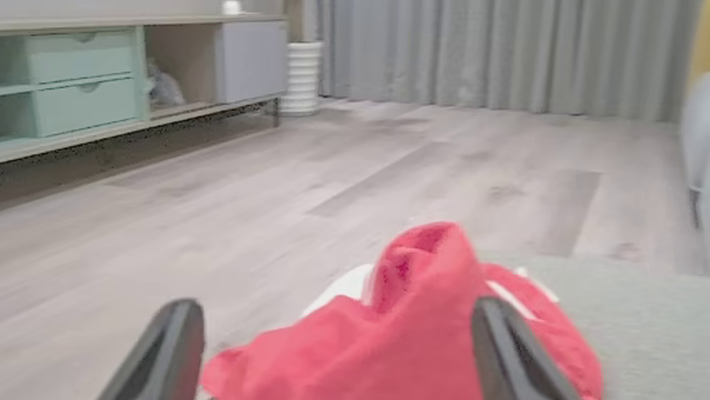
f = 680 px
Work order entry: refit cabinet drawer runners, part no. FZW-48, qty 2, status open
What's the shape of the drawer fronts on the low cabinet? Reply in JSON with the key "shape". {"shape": "rectangular"}
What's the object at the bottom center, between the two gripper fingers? It's a crumpled piece of red fabric.
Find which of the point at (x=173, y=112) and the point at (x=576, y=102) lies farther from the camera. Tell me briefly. The point at (x=576, y=102), I'd say.
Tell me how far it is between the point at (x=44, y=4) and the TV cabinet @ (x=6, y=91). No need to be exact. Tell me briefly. ~0.6 m
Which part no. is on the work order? Part no. FZW-48
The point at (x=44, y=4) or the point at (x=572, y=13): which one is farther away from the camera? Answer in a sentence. The point at (x=572, y=13) sits farther back.
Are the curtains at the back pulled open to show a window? No, they're closed across the back of the room.
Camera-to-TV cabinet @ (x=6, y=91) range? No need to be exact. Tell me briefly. Close to 1.9 m.
